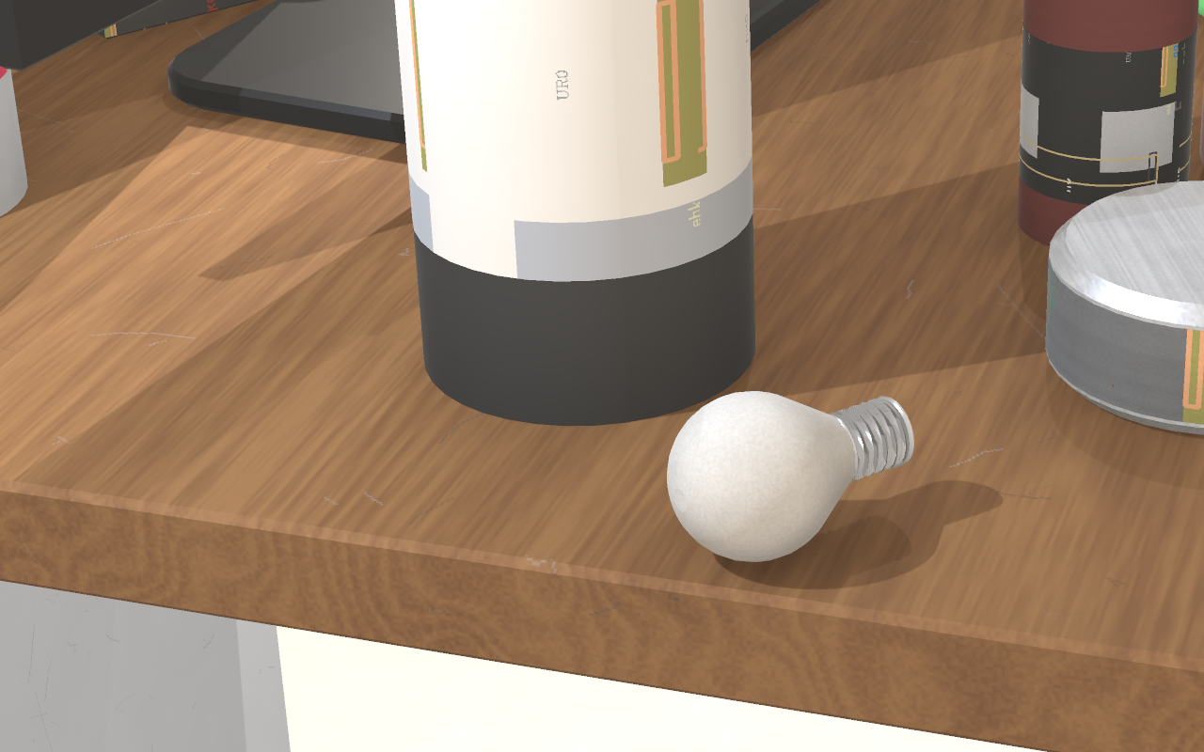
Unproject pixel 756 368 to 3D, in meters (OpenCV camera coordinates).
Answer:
(0.040, -0.002, 0.707)

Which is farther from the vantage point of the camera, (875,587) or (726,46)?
(726,46)

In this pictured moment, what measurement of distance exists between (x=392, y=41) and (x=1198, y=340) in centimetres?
35.4

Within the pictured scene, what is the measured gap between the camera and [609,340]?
2.204 feet

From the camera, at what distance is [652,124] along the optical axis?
650 mm

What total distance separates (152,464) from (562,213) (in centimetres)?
12.0

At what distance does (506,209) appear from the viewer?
0.659m

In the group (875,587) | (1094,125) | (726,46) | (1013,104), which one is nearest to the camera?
(875,587)

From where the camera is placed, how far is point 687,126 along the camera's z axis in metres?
0.656

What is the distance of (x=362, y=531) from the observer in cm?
63.9

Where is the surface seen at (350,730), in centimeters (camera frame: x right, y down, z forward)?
(-16.6, 23.5, 179.8)

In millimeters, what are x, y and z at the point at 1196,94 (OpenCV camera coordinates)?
(189, -90, 866)

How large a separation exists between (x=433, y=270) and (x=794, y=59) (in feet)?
0.853

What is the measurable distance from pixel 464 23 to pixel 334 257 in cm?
15.4

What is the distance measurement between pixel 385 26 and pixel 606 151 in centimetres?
29.5

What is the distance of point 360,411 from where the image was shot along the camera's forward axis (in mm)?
694

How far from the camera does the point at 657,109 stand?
2.128 ft

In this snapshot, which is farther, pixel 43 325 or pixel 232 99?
pixel 232 99

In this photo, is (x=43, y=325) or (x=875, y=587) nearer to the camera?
(x=875, y=587)

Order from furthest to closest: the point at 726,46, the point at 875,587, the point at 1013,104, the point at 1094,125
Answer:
the point at 1013,104
the point at 1094,125
the point at 726,46
the point at 875,587

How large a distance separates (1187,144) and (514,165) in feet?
0.699

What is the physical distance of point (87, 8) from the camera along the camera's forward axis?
2.391 ft

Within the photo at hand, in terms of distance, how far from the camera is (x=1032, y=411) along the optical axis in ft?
2.227
